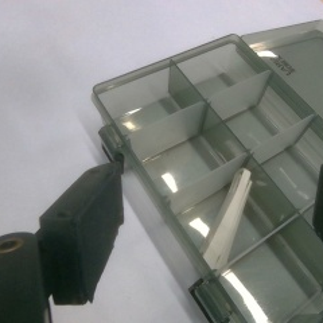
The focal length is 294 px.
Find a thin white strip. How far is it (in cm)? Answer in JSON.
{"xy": [234, 199], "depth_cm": 18.7}
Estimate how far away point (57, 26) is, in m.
0.282
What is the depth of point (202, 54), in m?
0.239
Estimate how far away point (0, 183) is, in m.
0.201
